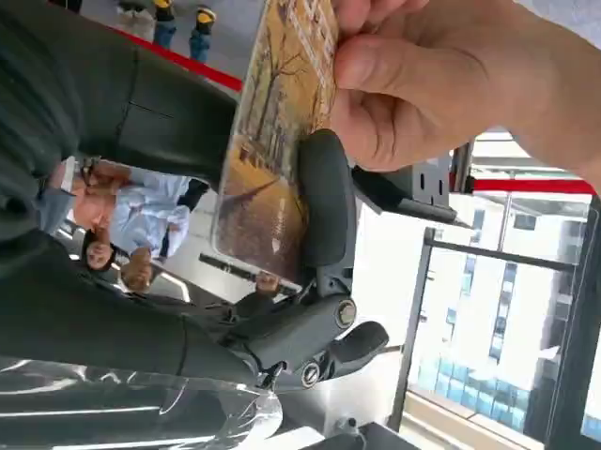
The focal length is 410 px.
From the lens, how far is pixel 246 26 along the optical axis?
252.7cm

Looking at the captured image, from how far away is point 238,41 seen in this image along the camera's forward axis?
280.5 cm

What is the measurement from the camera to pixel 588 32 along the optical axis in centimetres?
188.7

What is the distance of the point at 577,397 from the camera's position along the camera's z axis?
243.2 cm

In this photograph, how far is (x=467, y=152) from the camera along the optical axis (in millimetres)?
1496

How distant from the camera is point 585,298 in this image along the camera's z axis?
2501 mm

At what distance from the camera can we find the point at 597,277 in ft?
8.205

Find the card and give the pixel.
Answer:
(280, 131)

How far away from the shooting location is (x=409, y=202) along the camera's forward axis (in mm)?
1138
